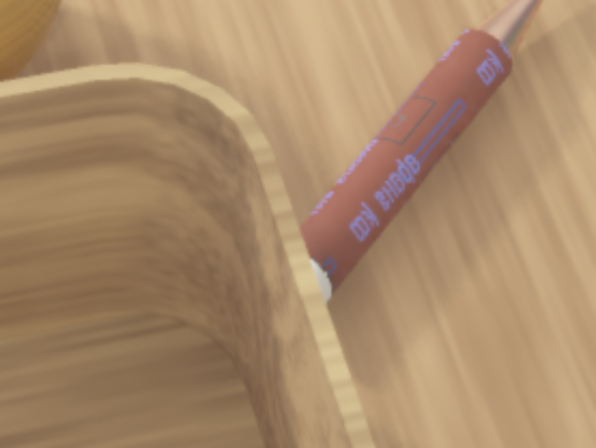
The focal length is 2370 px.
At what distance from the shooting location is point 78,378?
545 mm

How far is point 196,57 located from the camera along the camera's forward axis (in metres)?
0.611

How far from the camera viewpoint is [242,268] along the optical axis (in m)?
0.515

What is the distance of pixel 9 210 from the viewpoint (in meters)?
0.515

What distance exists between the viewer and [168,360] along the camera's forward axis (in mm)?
549
